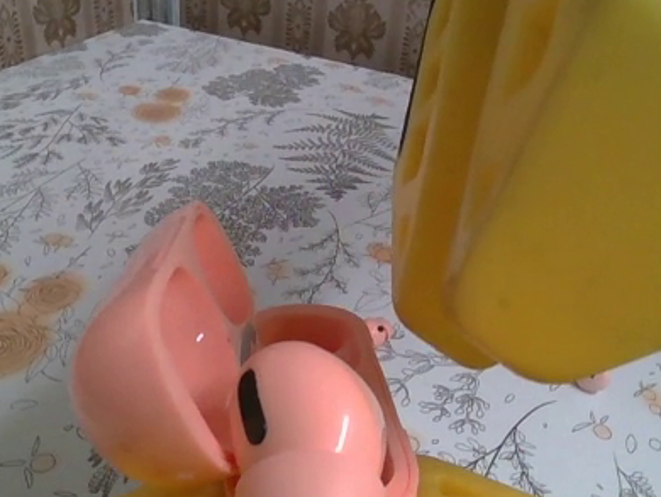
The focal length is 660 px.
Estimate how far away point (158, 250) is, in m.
0.09
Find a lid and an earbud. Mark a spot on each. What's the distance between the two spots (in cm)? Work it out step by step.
Lid: pixel (160, 355), depth ≈ 5.9 cm
Earbud: pixel (307, 419), depth ≈ 5.9 cm
Difference in the image plane ≈ 1.4 cm
Depth difference = 5.9 - 5.9 = 0.0 cm
Straight-line distance = √(difference in the image plane² + depth difference²) = √(1.4² + 0.0²) = 1.4 cm
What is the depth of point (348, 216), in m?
0.43
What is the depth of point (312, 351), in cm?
6.6
